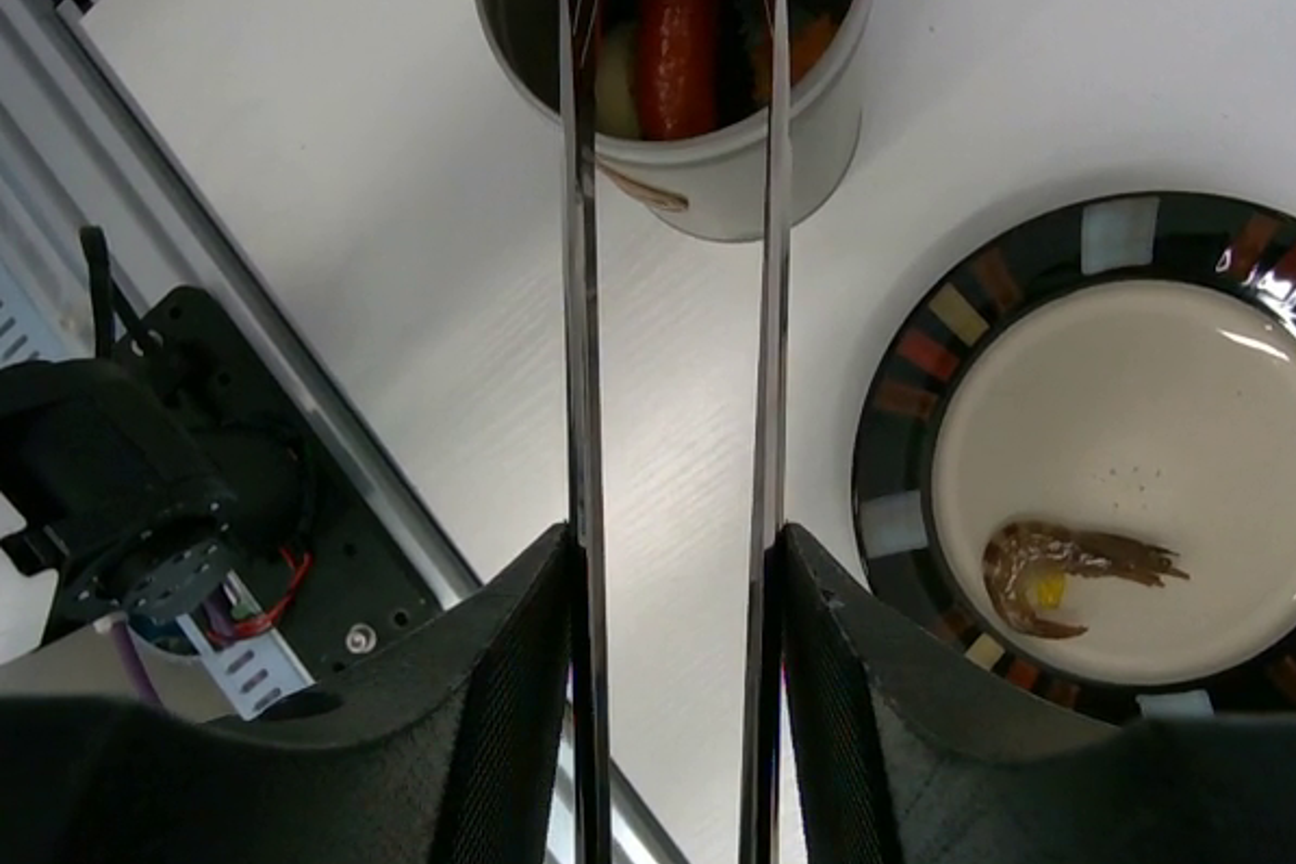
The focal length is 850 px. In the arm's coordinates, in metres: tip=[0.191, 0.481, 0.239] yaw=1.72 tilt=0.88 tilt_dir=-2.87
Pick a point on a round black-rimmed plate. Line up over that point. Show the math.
Round black-rimmed plate: pixel (1155, 367)
Where the gripper would land: (751, 463)
Gap right in the picture ≈ 0.160 m
Gap up in the picture ≈ 0.041 m
Picture right, in the arm's axes = (cos(yaw), sin(yaw)) = (cos(1.72), sin(1.72)) = (-0.149, 0.989)
Picture up, in the arm's axes = (-sin(yaw), cos(yaw)) = (-0.989, -0.149)
Move = gap right × picture right + gap up × picture up = 0.160 × (-0.149, 0.989) + 0.041 × (-0.989, -0.149) = (-0.064, 0.152) m
New position = tip + move = (0.191, 0.481) + (-0.064, 0.152) = (0.127, 0.633) m
Length of the move = √((-0.064)² + 0.152²) = 0.165 m
Lined up to begin with (within 0.02 m)? 0.165 ≥ 0.02, so no
